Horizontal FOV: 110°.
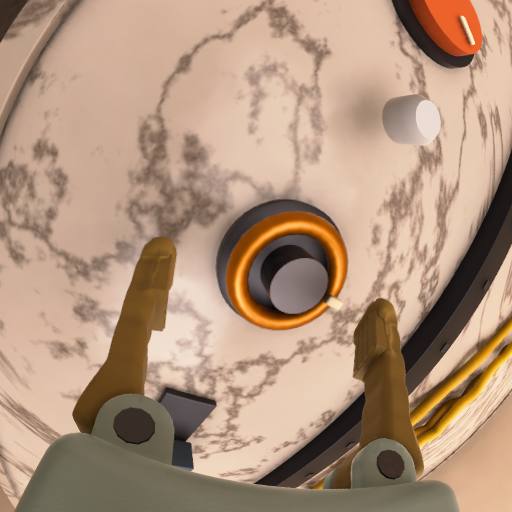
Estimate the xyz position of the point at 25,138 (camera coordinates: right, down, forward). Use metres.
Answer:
(-0.143, -0.073, 0.109)

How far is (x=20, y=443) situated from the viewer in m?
0.20

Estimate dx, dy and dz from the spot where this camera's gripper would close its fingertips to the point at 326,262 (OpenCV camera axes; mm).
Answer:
(40, -14, 42)

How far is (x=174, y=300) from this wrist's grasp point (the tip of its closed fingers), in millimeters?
75

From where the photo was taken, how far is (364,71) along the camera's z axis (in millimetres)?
143

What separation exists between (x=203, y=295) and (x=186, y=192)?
7.0 cm

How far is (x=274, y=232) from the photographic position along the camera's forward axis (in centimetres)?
14.5

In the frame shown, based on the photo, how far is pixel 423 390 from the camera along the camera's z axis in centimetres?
32.9

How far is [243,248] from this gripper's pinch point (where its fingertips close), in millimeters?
30

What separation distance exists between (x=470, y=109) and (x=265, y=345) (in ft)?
0.97

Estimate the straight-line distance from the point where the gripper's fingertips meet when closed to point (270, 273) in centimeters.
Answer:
1.8

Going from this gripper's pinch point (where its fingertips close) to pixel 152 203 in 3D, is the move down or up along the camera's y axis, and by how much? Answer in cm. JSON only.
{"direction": "up", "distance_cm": 5.0}

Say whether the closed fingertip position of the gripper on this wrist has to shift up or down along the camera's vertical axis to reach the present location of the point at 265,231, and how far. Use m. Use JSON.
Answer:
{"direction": "up", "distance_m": 0.032}

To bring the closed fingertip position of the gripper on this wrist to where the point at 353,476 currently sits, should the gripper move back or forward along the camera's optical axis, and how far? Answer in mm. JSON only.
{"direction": "back", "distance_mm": 86}

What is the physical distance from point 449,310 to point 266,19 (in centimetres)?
30.4

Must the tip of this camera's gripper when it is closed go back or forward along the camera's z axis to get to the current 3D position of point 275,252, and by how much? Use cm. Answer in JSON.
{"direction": "forward", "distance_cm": 2.6}

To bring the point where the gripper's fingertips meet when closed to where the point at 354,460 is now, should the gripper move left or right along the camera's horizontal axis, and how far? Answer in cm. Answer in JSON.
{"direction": "right", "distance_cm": 1.8}

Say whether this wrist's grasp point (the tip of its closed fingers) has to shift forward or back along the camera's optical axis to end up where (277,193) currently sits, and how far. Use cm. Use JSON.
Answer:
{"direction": "forward", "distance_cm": 2.8}

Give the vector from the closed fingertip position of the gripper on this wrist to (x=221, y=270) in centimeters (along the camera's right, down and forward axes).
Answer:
(-3.0, -1.0, 2.9)

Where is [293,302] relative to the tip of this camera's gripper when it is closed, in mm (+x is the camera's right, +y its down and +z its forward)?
(14, 9, 19)
